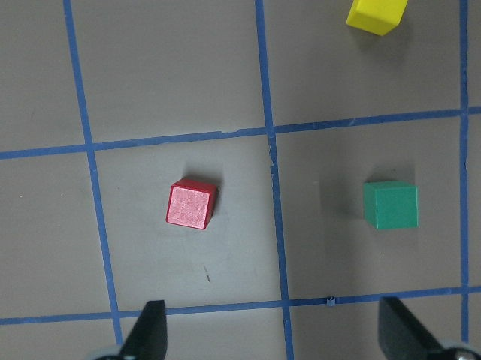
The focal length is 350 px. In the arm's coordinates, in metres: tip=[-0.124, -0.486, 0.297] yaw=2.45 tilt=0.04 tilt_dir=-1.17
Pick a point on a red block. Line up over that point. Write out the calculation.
Red block: at (192, 198)
Spot straight below the gripper: (262, 203)
Gap right in the image ~ -0.083 m
Gap up in the image ~ 0.016 m
Image right, in the arm's axes = (cos(yaw), sin(yaw)) = (cos(2.45), sin(2.45)) = (-0.770, 0.638)
Image up, in the arm's axes = (-sin(yaw), cos(yaw)) = (-0.638, -0.770)
Move = gap right * image right + gap up * image up = -0.083 * (-0.770, 0.638) + 0.016 * (-0.638, -0.770) = (0.054, -0.065) m
Target = tip + move = (-0.124, -0.486) + (0.054, -0.065) = (-0.070, -0.551) m
Length of the move = sqrt(0.054**2 + (-0.065)**2) = 0.085 m
Lined up already (within 0.02 m)? 0.085 >= 0.02, so no
